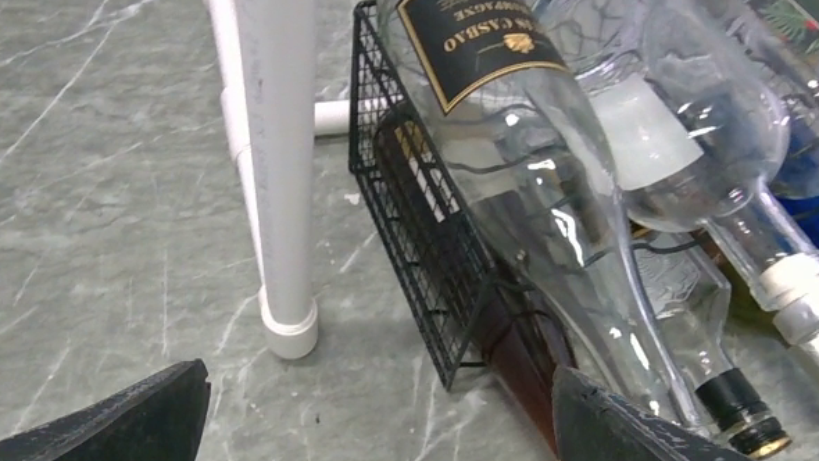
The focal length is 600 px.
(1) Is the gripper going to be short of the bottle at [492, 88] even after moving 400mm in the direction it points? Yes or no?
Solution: No.
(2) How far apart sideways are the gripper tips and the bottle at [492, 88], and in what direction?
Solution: 46mm right.
